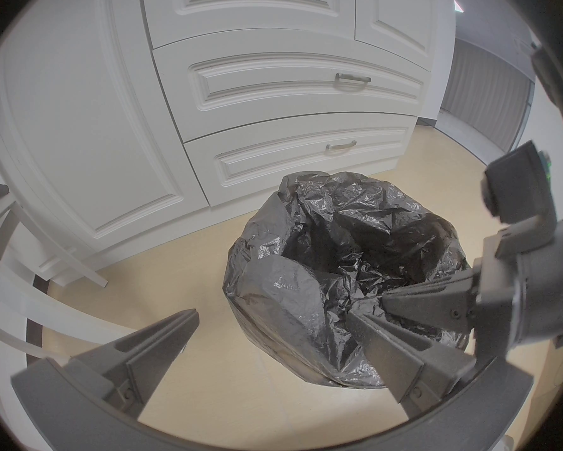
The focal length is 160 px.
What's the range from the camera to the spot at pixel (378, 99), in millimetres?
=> Around 358 millimetres
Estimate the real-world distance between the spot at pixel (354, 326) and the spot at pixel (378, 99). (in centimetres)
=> Around 55.3 centimetres
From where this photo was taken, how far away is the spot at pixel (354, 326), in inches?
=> Around 3.2 inches
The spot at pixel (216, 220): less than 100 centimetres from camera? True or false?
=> True
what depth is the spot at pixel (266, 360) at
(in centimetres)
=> Around 26.4 centimetres
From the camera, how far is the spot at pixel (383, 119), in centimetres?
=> Around 42.0 centimetres
